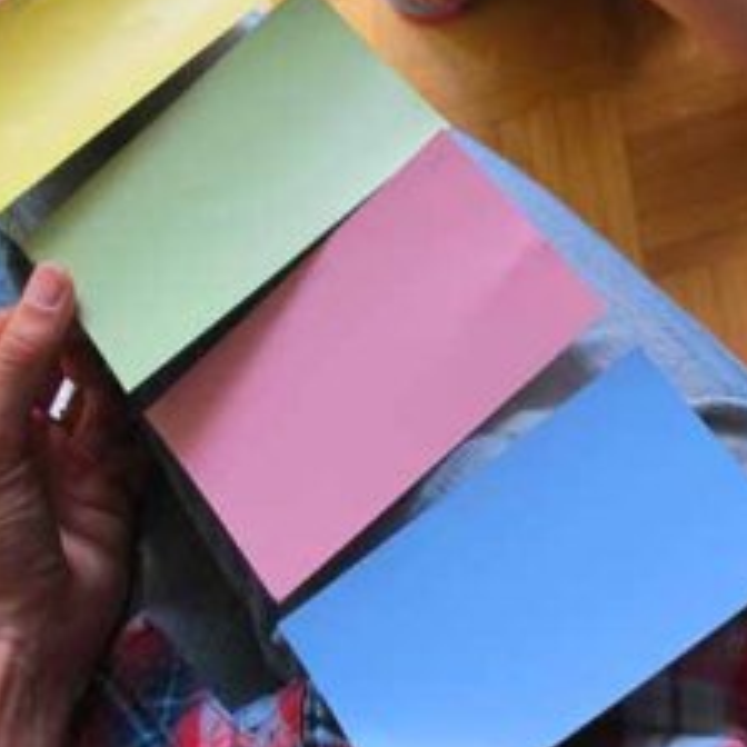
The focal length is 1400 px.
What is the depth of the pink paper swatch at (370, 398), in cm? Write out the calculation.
Opposite edges: (207, 509), (528, 217)
Physical size ~ 19.0 cm
Apparent size = sqrt((528 - 207)**2 + (509 - 217)**2) = 434 px
Distance = focal length * physical size / apparent size = 1400 * 19.0 / 434 = 61.3 cm
